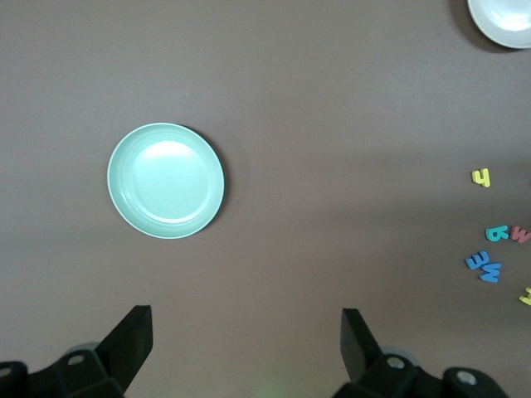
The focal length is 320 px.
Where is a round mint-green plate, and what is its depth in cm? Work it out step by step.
Position in the image: (164, 172)
Edges: (108, 180), (223, 180)
Size in the image = 223 - 108 = 115 px
Physical size ≈ 19.8 cm
Depth = focal length × physical size / size in the image = 320 × 19.8 / 115 = 55.1 cm
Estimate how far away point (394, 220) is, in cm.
58.2
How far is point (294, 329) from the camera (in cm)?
63.4
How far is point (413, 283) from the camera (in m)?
0.610
